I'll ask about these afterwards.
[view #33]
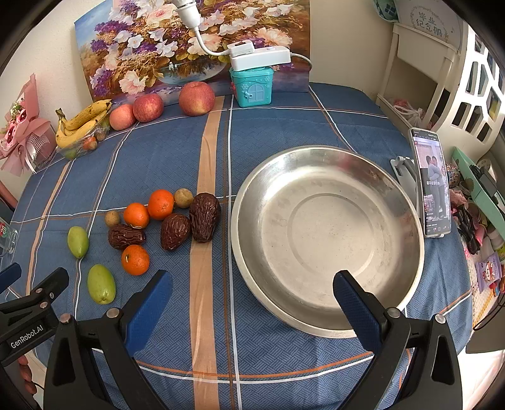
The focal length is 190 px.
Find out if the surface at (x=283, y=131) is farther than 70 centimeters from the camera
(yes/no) No.
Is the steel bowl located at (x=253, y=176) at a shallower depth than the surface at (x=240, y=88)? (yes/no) Yes.
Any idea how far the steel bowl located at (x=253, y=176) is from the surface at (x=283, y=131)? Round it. About 14 centimeters.
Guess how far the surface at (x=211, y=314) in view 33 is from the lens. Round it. About 17 centimeters.
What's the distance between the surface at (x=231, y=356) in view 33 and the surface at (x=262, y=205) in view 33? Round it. About 17 centimeters.
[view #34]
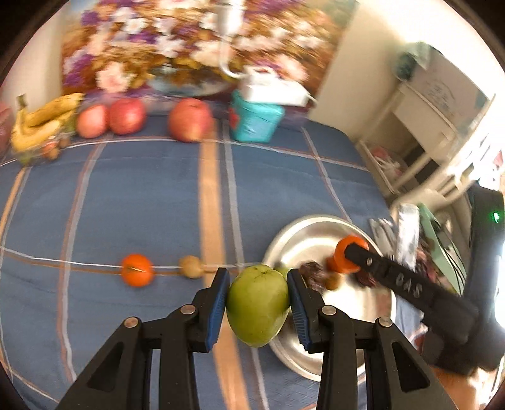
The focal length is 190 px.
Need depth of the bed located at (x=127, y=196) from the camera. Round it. About 22 centimeters.
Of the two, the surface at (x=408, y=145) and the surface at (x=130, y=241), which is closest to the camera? The surface at (x=130, y=241).
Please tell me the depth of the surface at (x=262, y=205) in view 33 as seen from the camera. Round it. About 22 centimeters.
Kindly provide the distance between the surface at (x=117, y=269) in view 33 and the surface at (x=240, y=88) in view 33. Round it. About 36 centimeters.
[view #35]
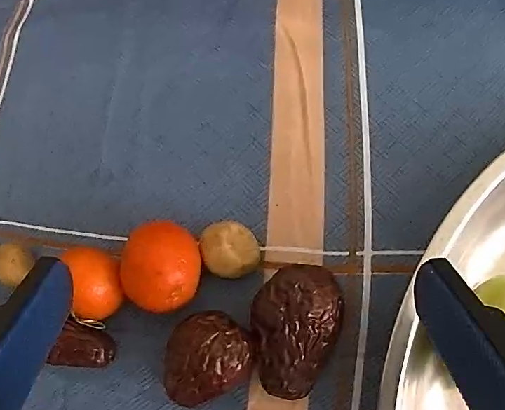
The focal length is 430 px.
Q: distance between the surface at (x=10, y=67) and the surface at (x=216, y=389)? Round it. About 24 centimeters.
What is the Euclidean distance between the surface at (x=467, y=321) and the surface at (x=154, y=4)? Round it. About 24 centimeters.
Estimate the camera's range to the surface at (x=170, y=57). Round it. About 23 centimeters.
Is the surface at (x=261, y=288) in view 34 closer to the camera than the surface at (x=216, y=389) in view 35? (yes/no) Yes.
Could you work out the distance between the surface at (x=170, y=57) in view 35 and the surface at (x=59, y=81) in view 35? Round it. About 8 centimeters.
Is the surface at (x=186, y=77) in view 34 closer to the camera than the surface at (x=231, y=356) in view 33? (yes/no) No.
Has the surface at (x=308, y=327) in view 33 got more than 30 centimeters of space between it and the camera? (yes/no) No.
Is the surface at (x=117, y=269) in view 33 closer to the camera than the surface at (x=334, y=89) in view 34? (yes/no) Yes.
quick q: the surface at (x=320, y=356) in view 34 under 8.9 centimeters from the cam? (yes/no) No.
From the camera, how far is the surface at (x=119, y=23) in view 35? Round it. About 24 centimeters.
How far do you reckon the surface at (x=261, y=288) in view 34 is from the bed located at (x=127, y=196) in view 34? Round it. About 22 centimeters.
